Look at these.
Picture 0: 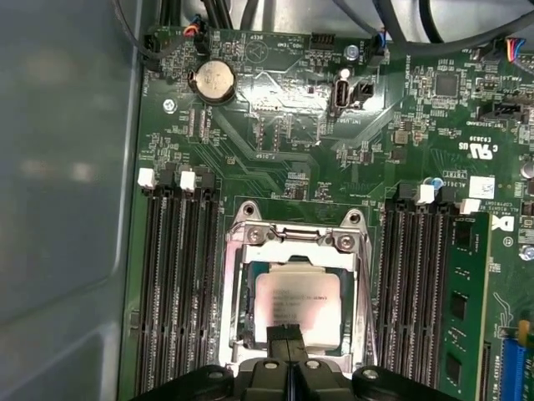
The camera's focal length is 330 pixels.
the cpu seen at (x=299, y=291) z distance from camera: 16.7 centimeters
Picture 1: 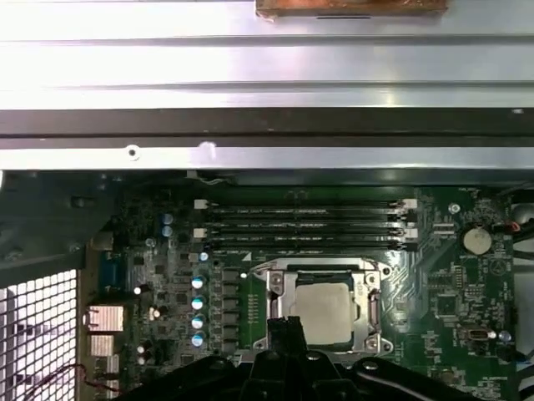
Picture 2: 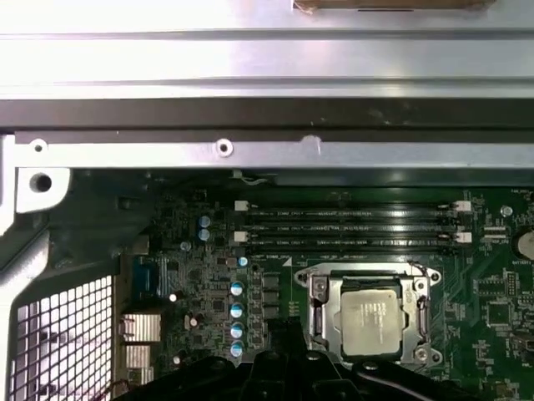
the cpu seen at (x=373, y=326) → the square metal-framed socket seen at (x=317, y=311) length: 3.9 centimeters
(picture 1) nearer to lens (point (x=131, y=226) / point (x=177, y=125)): Point (x=177, y=125)
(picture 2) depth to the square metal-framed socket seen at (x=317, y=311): 22.6 centimeters
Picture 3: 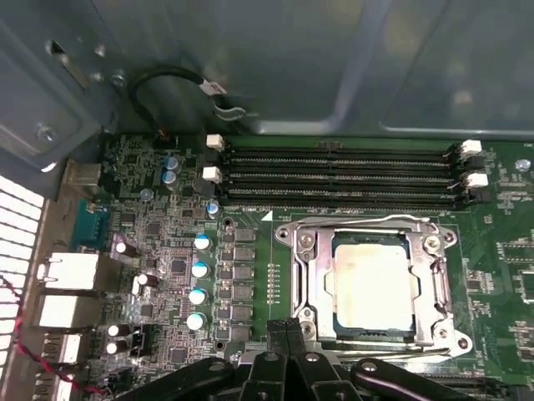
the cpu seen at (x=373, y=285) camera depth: 17.2 centimeters
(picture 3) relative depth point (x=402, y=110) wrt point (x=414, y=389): 8.7 centimeters
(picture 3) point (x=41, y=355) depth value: 15.6 centimeters
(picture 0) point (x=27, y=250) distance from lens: 10.6 centimeters
